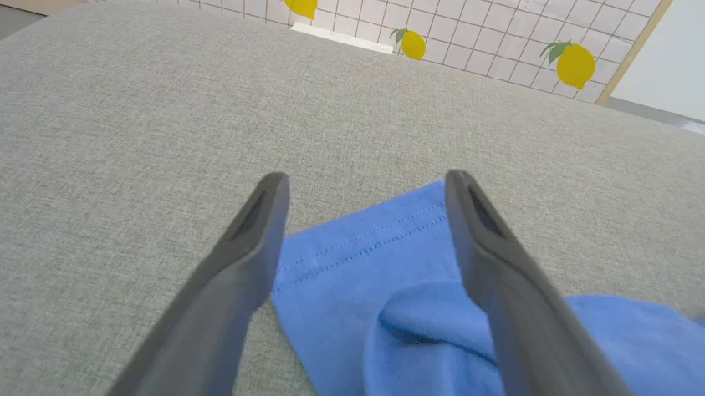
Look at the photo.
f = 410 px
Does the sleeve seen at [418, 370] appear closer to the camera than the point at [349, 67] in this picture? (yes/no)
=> yes
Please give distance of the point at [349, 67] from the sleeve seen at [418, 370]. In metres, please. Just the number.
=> 0.246
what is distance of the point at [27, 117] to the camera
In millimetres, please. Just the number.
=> 227
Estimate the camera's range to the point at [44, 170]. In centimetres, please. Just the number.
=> 20.1
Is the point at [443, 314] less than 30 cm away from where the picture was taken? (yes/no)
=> yes
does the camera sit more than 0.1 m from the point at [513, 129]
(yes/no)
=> yes
